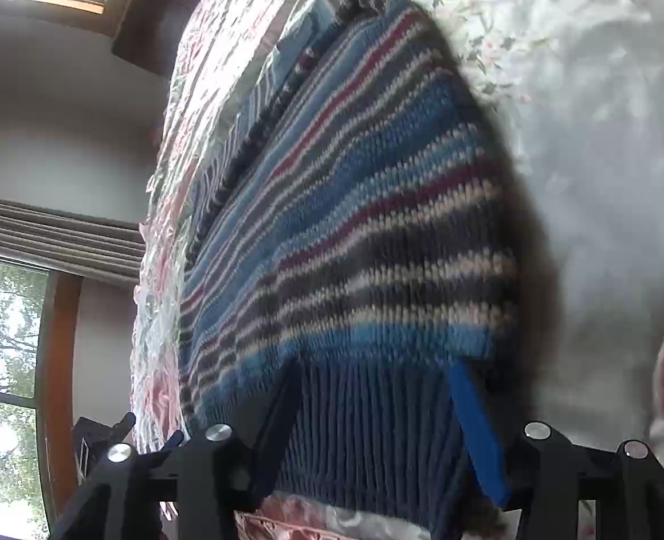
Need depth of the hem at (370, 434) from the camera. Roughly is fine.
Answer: 16 centimetres.
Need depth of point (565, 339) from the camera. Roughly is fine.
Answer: 10 centimetres.
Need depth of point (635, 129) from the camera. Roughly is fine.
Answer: 8 centimetres.
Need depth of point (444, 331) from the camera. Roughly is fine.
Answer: 13 centimetres.
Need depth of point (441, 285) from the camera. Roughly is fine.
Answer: 14 centimetres.
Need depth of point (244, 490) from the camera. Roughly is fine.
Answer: 6 centimetres.
